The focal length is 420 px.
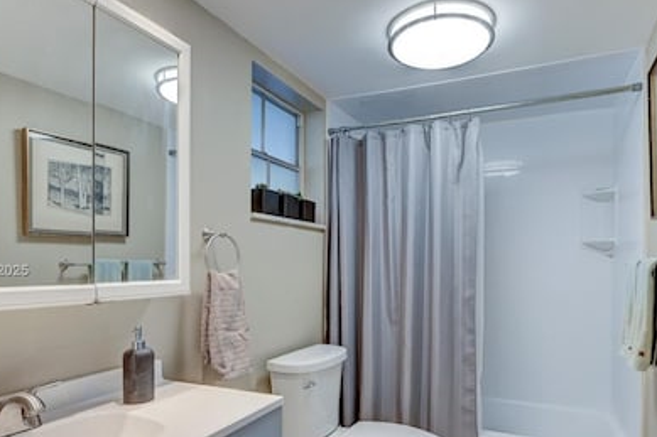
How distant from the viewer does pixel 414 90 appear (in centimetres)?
244

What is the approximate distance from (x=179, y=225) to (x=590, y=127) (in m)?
2.58

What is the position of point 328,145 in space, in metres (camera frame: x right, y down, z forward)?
(0.01, -0.39, 2.49)

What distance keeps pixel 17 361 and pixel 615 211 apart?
286 cm

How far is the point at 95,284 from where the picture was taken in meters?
1.15

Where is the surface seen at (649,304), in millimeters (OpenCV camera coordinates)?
(1053, 285, 1300)

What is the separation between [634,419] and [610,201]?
1329 mm

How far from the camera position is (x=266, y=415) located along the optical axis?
1136 millimetres

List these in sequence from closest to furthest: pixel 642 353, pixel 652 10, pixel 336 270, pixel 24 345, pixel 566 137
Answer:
pixel 24 345 < pixel 642 353 < pixel 652 10 < pixel 336 270 < pixel 566 137

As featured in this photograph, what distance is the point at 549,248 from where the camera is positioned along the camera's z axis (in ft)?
9.05

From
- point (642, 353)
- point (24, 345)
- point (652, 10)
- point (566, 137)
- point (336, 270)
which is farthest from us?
point (566, 137)

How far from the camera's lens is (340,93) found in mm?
2461

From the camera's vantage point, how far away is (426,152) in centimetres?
229

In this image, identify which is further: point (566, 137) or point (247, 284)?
point (566, 137)

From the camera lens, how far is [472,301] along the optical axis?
2066 mm

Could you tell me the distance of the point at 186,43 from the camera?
1609 mm

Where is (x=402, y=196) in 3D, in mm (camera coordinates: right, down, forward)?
(407, -102, 2286)

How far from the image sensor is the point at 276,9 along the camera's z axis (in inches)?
67.8

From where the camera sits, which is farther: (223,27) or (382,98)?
(382,98)

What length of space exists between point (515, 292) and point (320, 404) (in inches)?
66.9

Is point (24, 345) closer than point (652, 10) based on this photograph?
Yes

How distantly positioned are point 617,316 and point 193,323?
2378mm

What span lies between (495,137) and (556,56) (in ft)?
3.42
